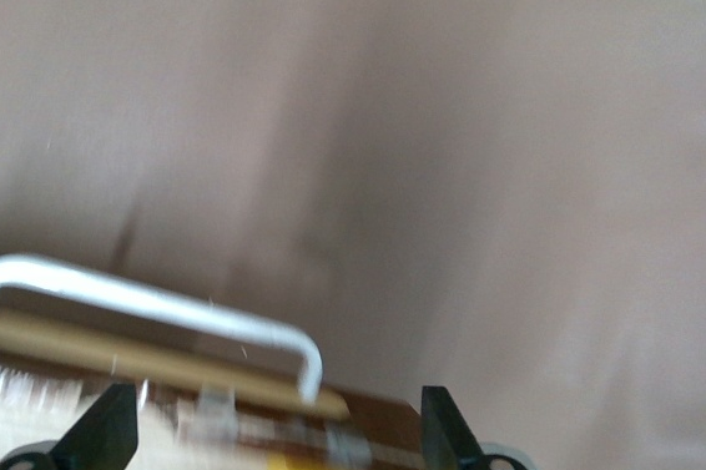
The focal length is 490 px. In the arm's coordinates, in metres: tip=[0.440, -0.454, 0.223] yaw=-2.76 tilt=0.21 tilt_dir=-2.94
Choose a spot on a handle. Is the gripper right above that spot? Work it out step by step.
Handle: at (59, 278)
Where the gripper would land: (239, 259)
Error right in the picture ≈ -0.098 m
Error up in the picture ≈ 0.022 m, ignoring height (the point only appears below the landing spot because of the viewpoint)
Picture right, in the arm's axes = (cos(yaw), sin(yaw)) = (cos(-2.76), sin(-2.76)) = (-0.928, -0.372)
Picture up, in the arm's axes = (-sin(yaw), cos(yaw)) = (0.372, -0.928)
Move = error right × picture right + error up × picture up = -0.098 × (-0.928, -0.372) + 0.022 × (0.372, -0.928) = (0.099, 0.016) m
Target = tip + move = (0.440, -0.454) + (0.099, 0.016) = (0.539, -0.438) m
Distance to move = √(0.099² + 0.016²) = 0.100 m
Lined up (within 0.02 m)? 0.100 ≥ 0.02, so no
